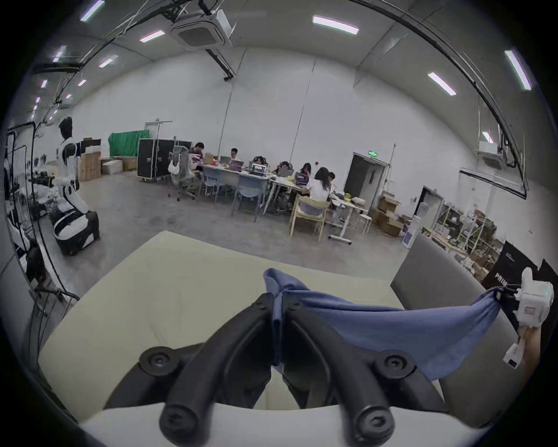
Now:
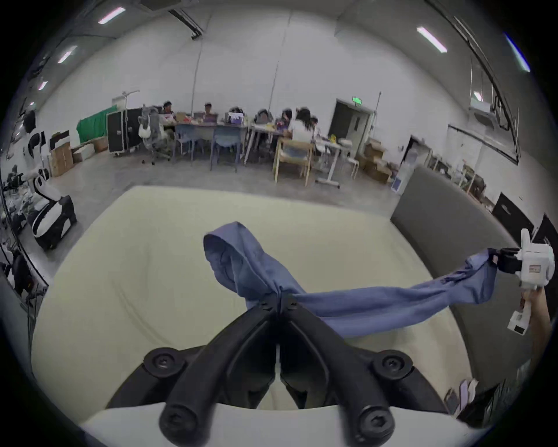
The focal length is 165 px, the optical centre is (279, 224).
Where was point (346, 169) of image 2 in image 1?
[359, 225]
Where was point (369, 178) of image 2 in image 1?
[381, 232]
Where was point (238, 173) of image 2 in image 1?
[257, 222]
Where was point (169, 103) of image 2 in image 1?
[201, 145]
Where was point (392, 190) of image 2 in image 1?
[403, 244]
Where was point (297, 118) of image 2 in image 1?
[316, 177]
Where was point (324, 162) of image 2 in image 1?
[338, 217]
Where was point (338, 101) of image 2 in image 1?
[355, 154]
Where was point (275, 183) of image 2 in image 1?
[290, 237]
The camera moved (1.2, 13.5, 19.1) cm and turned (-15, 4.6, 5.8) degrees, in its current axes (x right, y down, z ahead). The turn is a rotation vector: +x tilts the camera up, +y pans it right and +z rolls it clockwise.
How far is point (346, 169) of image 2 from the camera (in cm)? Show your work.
Match in image 1: (359, 225)
Lens distortion: too large to triangulate
Depth by eye ≈ 447.2 cm
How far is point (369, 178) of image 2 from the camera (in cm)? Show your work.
Match in image 1: (381, 232)
Lens distortion: too large to triangulate
Depth by eye ≈ 443.9 cm
